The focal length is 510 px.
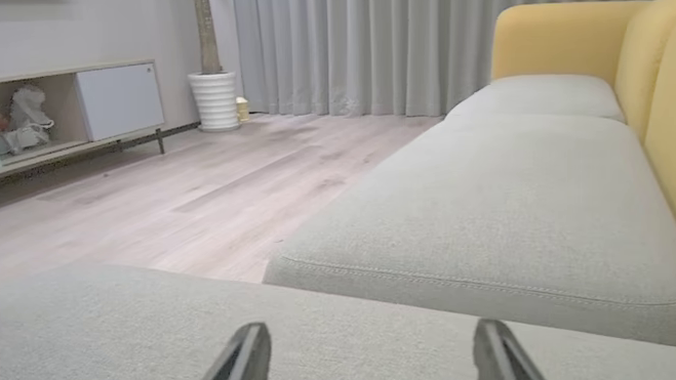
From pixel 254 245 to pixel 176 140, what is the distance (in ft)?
6.75

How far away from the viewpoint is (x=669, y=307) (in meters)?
0.51

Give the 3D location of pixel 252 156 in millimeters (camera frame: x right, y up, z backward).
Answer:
(-463, 173, -2888)

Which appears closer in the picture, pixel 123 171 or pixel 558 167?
pixel 558 167

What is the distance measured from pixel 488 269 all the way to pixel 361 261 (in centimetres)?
16.0

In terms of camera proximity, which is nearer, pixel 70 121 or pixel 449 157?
pixel 449 157

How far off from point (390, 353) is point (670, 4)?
1.55 meters

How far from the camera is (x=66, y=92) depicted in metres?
2.60

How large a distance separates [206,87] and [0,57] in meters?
1.27

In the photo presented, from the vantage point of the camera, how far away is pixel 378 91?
403.1cm

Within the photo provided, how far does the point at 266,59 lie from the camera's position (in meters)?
4.33

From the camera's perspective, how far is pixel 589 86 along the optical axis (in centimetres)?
217.4

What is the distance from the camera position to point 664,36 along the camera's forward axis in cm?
140.4

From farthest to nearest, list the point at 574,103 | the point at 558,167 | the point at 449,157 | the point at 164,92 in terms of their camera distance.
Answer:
the point at 164,92
the point at 574,103
the point at 449,157
the point at 558,167

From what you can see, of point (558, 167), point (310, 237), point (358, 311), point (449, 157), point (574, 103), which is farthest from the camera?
point (574, 103)

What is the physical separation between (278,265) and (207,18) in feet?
10.63

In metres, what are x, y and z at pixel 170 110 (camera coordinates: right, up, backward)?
(-1.125, 0.520, -3.653)

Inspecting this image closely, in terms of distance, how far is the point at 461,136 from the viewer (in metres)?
1.19

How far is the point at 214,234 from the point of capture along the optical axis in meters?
1.75

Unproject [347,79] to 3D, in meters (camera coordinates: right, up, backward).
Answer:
(0.076, 0.823, -4.118)

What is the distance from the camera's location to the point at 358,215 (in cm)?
74.8

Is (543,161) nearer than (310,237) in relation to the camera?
No

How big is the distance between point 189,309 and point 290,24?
3.94 m
